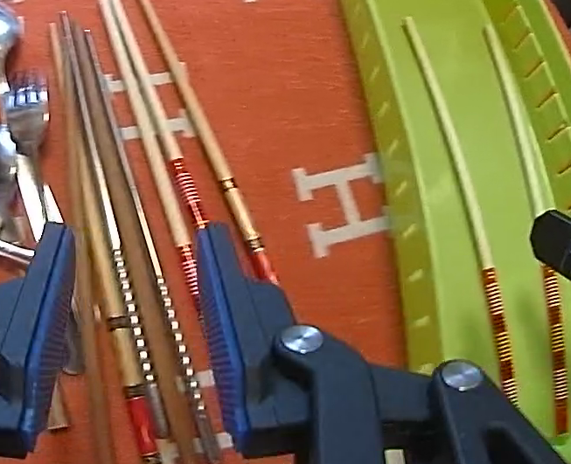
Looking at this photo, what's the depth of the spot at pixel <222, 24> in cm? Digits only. 28.1
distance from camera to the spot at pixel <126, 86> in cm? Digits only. 25.6
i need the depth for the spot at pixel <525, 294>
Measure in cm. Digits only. 26.2
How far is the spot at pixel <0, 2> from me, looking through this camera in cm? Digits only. 25.9
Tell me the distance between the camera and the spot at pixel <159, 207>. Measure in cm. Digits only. 24.4
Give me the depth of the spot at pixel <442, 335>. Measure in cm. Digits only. 20.5
